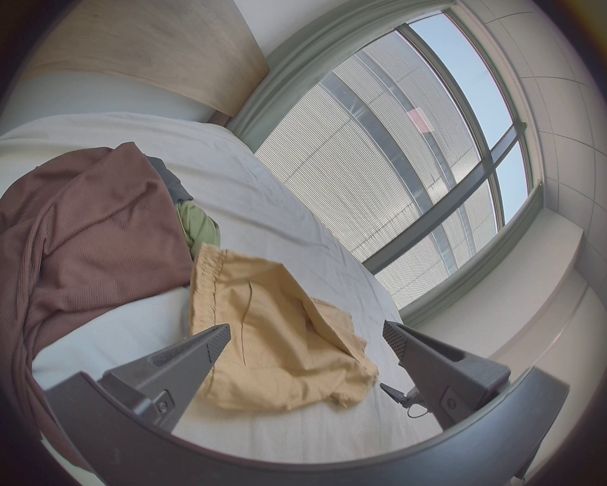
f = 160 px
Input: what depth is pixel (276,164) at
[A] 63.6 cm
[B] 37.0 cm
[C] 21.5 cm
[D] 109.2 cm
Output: D
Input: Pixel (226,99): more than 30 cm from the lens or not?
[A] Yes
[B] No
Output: A
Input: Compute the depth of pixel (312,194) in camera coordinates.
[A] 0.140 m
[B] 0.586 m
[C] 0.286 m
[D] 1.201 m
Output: D
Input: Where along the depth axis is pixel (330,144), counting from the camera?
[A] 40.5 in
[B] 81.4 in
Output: A
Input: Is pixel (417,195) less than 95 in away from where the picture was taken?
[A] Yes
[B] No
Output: A
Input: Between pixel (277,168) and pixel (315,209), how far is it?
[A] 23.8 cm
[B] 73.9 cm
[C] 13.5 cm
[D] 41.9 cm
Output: D
